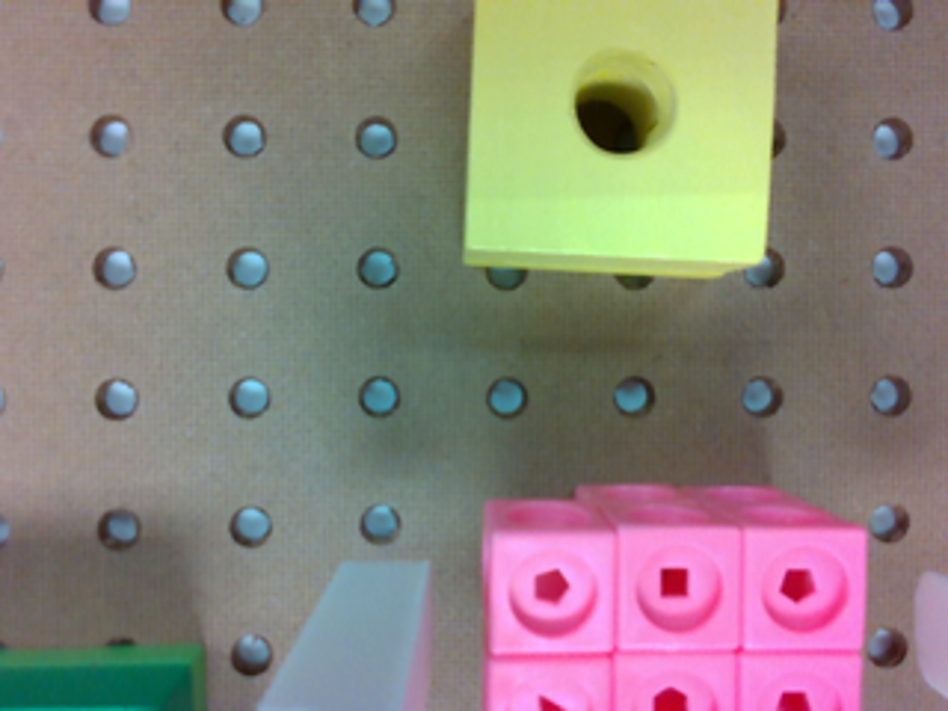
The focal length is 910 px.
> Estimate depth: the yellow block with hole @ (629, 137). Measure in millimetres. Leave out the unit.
178
